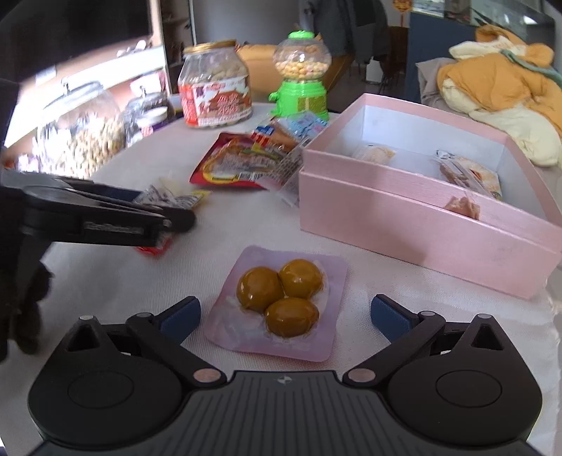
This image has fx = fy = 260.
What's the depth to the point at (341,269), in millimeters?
170 mm

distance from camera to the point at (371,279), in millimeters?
163 mm

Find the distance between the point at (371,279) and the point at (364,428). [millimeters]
132 mm

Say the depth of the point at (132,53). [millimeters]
1459 mm

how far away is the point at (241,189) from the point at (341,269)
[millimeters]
126 mm

